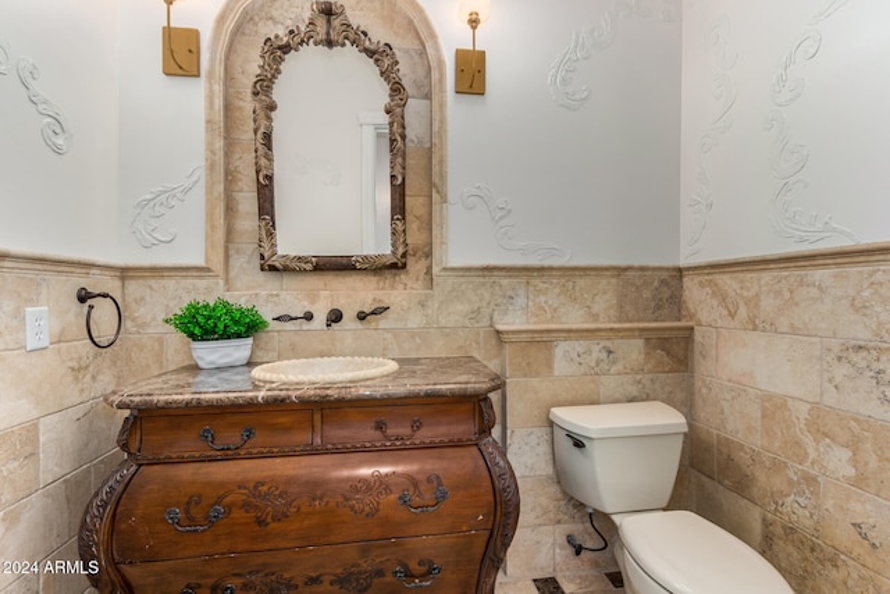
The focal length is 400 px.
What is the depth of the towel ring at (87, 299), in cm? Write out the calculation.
Endpoints: (84, 286), (102, 349)
True span ≈ 21.5 cm
Span in the image = √((102 − 84)² + (349 − 286)²) = 66 px
Distance from the camera = focal length × true span ÷ span in the image = 400 × 21.5 ÷ 66 = 130.3 cm
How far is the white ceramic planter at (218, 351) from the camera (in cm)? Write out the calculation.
Endpoints: (191, 355), (252, 351)
True span ≈ 21.5 cm
Span in the image = √((252 − 191)² + (355 − 351)²) = 61 px
Distance from the camera = focal length × true span ÷ span in the image = 400 × 21.5 ÷ 61 = 141.0 cm
